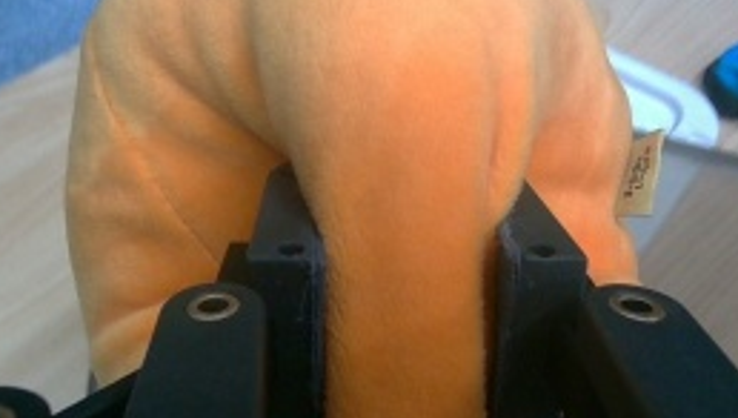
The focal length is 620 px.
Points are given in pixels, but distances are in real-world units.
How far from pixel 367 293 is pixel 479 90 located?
29 millimetres

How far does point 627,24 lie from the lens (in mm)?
457

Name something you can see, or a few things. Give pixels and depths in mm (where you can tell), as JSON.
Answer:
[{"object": "orange fabric", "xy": [399, 201], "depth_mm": 78}, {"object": "small cloth tag", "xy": [639, 176]}]

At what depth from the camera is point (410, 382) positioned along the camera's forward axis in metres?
0.080

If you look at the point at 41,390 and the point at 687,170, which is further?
the point at 687,170

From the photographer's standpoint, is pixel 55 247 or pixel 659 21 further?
pixel 659 21

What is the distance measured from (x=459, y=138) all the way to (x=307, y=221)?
0.074 ft

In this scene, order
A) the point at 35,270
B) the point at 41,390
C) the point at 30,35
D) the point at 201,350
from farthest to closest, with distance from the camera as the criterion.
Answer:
the point at 30,35 → the point at 35,270 → the point at 41,390 → the point at 201,350

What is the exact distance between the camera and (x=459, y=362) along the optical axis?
0.262ft

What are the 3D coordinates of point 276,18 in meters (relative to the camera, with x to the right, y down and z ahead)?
(-0.013, -0.026, 0.082)

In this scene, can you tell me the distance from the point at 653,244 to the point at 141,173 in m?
0.313

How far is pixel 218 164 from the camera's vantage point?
0.097 metres

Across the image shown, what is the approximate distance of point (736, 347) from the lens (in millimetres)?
310

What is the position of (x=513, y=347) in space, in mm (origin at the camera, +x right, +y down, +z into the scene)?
(18, 17, 79)

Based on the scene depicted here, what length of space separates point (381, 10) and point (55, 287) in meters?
0.312

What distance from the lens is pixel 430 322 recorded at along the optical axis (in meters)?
0.079

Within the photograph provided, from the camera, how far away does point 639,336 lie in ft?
0.223

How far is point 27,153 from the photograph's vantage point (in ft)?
1.272
